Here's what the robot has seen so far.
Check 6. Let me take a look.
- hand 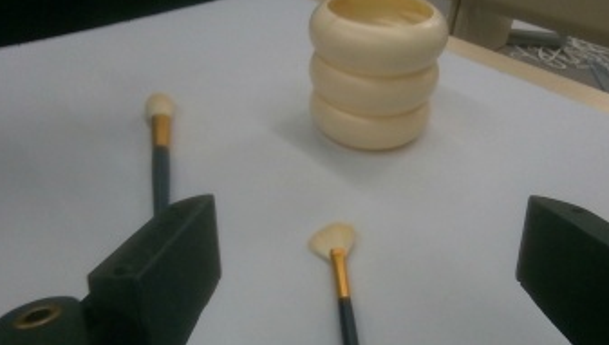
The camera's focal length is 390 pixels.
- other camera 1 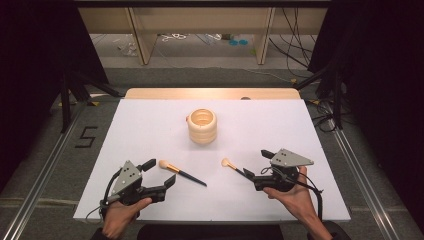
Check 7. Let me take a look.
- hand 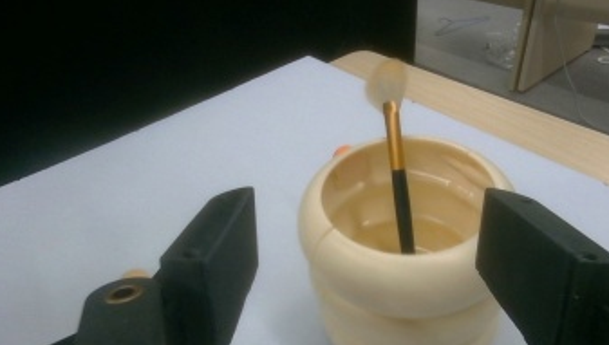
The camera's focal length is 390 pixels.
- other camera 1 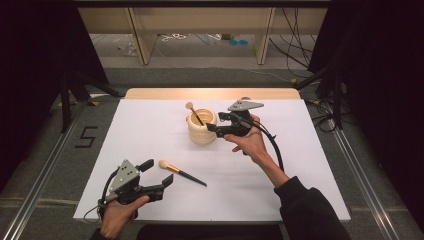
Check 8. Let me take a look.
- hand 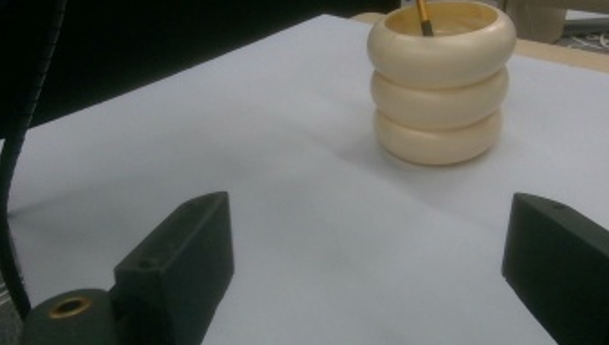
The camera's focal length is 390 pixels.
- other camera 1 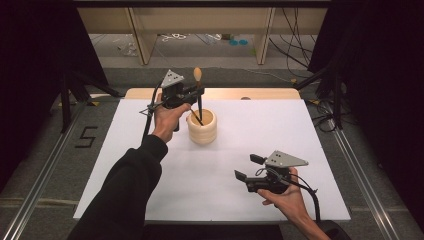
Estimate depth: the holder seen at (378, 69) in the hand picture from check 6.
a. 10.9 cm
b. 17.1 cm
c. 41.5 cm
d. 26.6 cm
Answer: d
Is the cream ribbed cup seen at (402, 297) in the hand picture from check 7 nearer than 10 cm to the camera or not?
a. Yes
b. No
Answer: b
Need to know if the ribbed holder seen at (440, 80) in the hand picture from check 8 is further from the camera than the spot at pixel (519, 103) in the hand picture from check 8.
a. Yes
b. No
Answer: b
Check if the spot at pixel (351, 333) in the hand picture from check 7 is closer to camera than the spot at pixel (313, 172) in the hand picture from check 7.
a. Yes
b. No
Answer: a
